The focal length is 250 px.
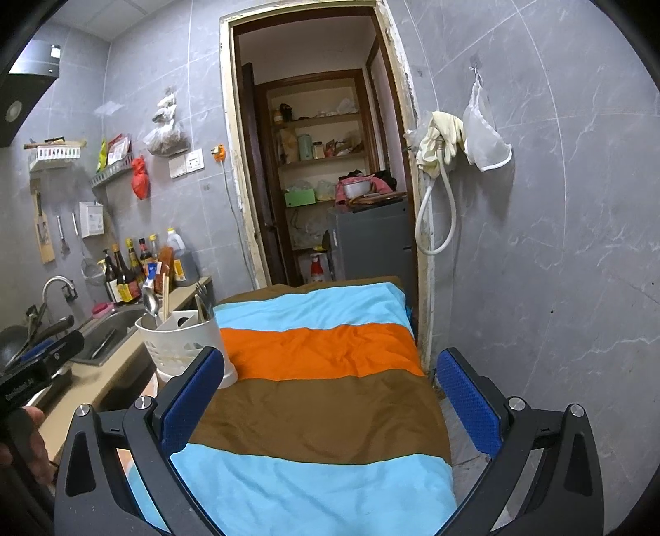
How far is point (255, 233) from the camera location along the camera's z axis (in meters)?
1.02

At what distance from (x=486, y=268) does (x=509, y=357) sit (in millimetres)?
313

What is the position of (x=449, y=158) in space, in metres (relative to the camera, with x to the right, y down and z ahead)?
(0.388, -0.366, 0.675)

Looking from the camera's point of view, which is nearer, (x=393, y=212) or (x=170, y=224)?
(x=170, y=224)

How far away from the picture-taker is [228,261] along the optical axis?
1.02 m

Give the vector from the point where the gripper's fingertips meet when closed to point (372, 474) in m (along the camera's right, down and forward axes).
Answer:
(0.049, 0.185, 0.083)

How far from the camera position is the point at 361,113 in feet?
6.18

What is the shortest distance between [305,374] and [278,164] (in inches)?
79.78

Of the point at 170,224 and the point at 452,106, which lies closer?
the point at 452,106

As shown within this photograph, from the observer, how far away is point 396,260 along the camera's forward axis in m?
1.44

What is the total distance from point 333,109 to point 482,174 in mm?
1818

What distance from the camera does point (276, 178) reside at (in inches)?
79.24

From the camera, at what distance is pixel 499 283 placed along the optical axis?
676 mm

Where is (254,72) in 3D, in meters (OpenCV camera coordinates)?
(-0.668, -1.848, 1.693)

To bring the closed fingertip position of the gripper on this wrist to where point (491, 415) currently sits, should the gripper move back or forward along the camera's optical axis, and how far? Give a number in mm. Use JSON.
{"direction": "back", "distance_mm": 70}

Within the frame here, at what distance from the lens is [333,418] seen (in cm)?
30.2

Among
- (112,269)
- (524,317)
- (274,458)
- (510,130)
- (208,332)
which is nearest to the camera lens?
(274,458)

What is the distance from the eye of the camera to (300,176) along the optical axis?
2174 mm

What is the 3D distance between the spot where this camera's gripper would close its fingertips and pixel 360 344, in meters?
0.35

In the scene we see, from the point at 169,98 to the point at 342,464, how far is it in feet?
4.20

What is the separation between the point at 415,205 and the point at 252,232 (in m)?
0.69

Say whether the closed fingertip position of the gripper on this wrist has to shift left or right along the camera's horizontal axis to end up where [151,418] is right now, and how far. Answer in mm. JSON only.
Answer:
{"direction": "left", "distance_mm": 58}

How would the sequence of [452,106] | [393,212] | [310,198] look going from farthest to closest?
[310,198]
[393,212]
[452,106]

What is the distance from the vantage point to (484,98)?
483mm

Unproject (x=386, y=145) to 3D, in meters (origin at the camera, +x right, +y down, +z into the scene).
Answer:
(0.478, -1.046, 1.830)

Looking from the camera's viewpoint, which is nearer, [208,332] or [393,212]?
[208,332]

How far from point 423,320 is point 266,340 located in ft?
2.96
